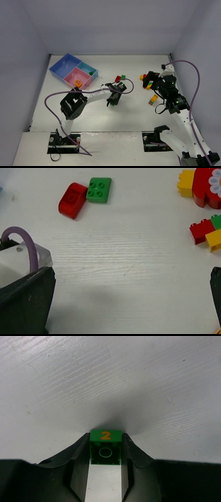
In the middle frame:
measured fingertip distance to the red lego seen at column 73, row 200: 33.9 cm
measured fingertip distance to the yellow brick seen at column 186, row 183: 29.1 cm
